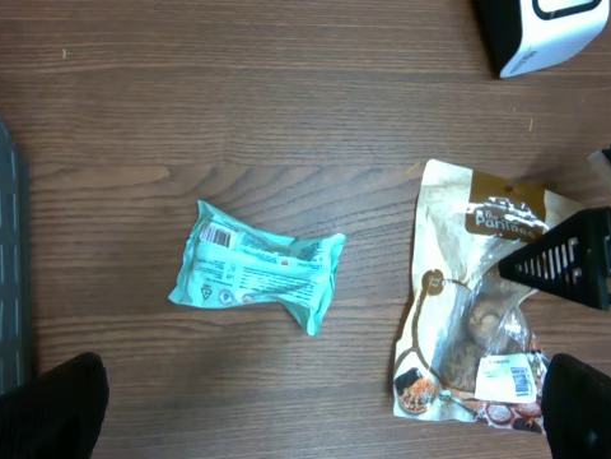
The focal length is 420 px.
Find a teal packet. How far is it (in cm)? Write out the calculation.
Position in the image: (247, 267)
Endpoints: (185, 251), (334, 286)
Apparent size = √((334 − 185)² + (286 − 251)²) = 153 px
Actual size ≈ 11.9 cm
Depth = focal length × actual size / apparent size = 420 × 11.9 / 153 = 32.7 cm
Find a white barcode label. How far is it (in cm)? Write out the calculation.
Position in the image: (504, 381)
Endpoints: (505, 356), (505, 402)
Apparent size = 402 − 356 = 46 px
Actual size ≈ 4.2 cm
Depth = focal length × actual size / apparent size = 420 × 4.2 / 46 = 38.3 cm
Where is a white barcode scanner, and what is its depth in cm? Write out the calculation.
Position in the image: (539, 31)
Endpoints: (485, 38), (593, 38)
Apparent size = 593 − 485 = 108 px
Actual size ≈ 9.4 cm
Depth = focal length × actual size / apparent size = 420 × 9.4 / 108 = 36.6 cm
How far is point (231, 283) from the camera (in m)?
0.32
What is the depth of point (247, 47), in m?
0.37
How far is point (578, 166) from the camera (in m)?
0.41
